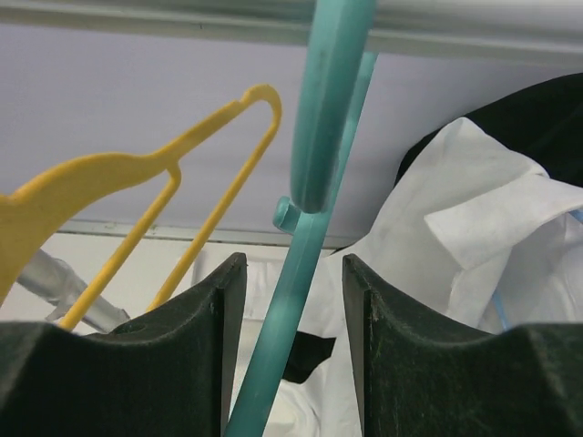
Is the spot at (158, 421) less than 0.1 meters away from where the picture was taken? Yes
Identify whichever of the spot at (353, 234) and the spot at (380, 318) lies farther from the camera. The spot at (353, 234)
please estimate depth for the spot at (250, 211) 0.624 meters
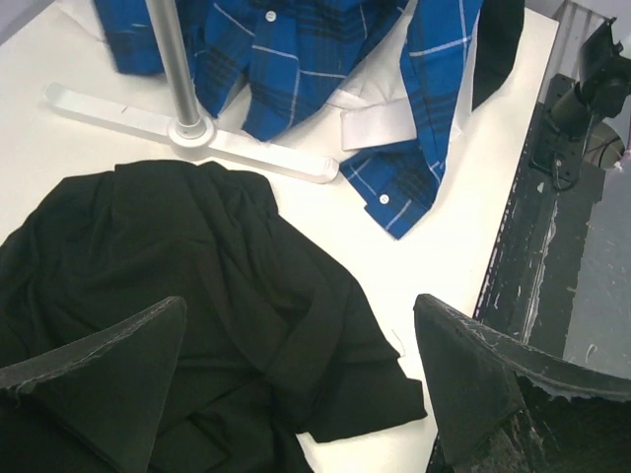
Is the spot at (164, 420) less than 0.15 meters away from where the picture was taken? No
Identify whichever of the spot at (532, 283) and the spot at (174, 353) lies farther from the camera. The spot at (532, 283)
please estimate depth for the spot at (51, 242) 0.397 meters
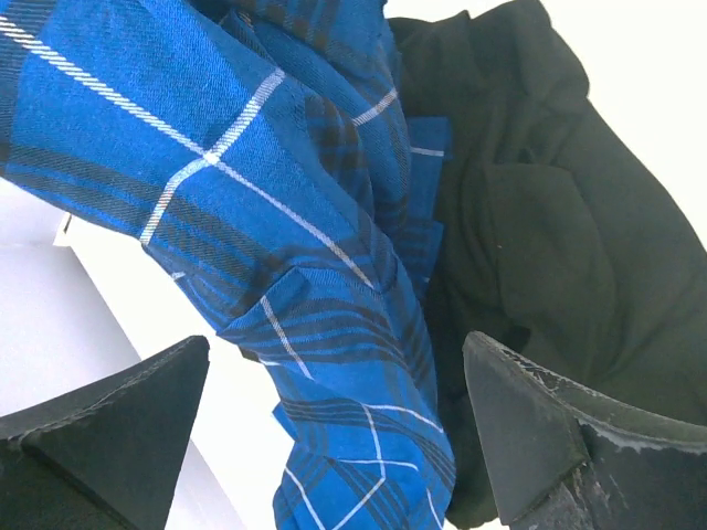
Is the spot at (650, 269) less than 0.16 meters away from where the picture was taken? No
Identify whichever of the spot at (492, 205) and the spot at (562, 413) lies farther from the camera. The spot at (492, 205)
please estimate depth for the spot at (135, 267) 0.528 meters
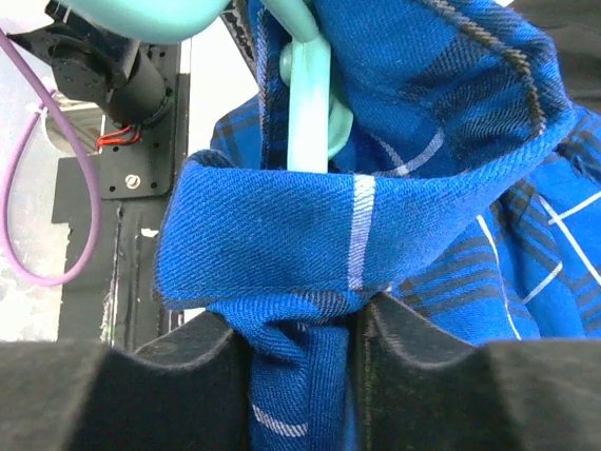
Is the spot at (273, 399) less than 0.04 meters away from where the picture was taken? No
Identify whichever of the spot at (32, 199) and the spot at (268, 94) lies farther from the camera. The spot at (32, 199)
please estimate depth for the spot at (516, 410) 0.033 meters
